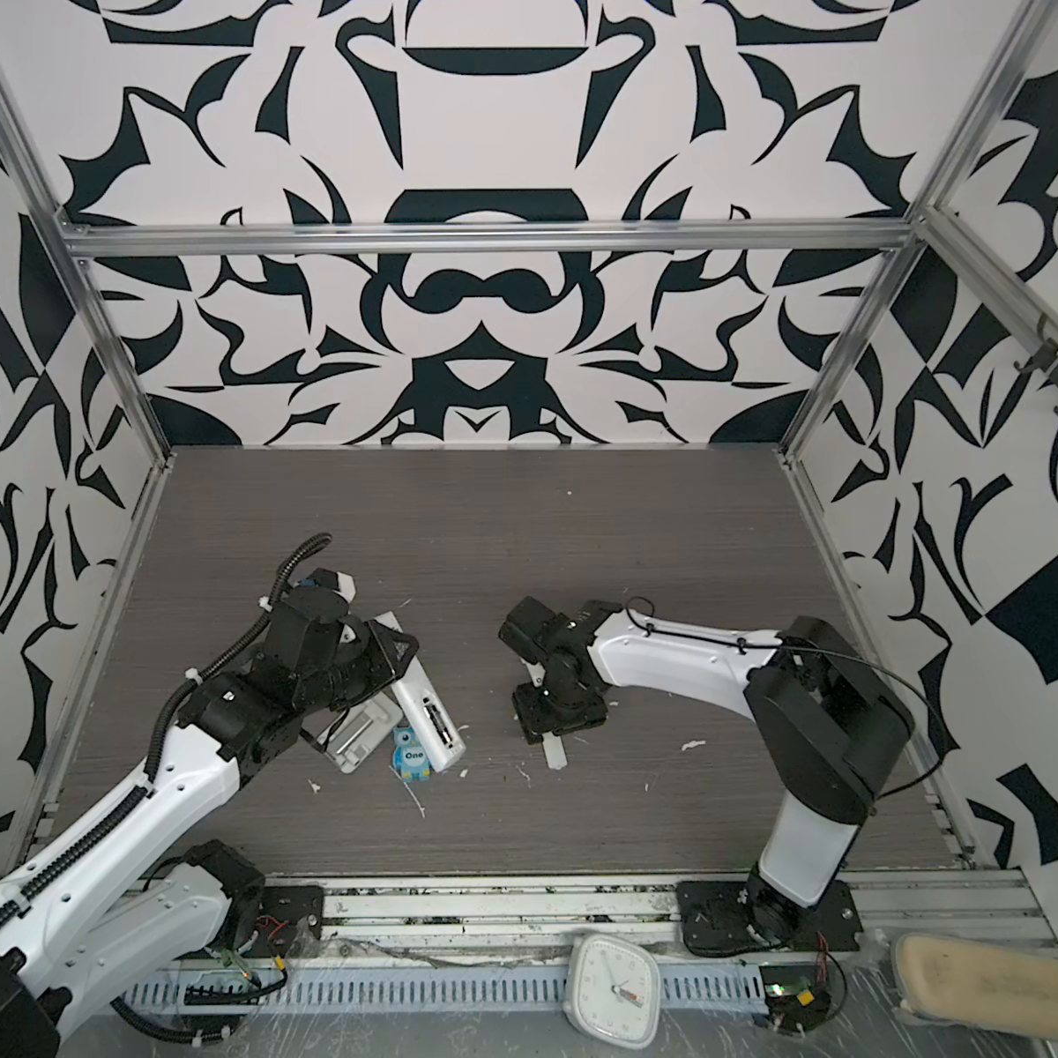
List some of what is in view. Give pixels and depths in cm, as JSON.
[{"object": "small green circuit board", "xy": [798, 997], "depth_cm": 71.0}, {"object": "white square clock", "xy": [614, 990], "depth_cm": 68.2}, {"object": "white slotted cable duct", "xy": [487, 989], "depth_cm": 71.5}, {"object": "aluminium frame top bar", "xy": [73, 237], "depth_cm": 93.6}, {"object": "beige foam pad", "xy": [956, 979], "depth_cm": 67.8}]
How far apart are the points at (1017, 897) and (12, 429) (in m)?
1.356
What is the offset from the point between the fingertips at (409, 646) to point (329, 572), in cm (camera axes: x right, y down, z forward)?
-8.7, -9.0, -4.0
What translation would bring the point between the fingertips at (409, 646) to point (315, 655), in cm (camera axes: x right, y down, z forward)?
-7.3, -2.8, -18.7
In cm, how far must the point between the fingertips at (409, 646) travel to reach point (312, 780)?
23.5
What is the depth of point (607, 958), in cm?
69.7
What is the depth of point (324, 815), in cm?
84.3
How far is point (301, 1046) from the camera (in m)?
0.683
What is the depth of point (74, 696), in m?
0.976
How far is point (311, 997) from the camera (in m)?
0.710
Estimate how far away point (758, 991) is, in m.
0.717
